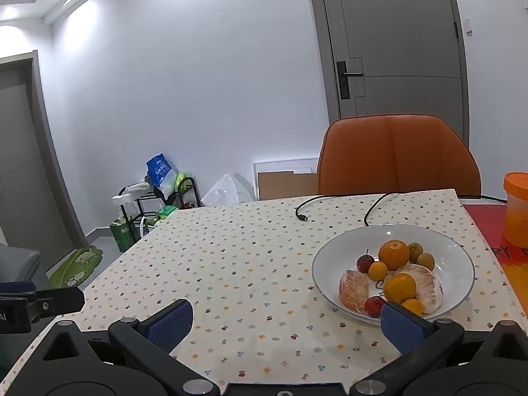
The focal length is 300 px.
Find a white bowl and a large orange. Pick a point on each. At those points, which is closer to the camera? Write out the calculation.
White bowl: pixel (339, 254), depth ~ 40.7 cm
Large orange: pixel (394, 253), depth ~ 37.0 cm
Depths: 37.0 < 40.7
Closer to the camera: large orange
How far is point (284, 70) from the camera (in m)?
1.603
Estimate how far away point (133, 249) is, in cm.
57.8
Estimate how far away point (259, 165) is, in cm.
190.8
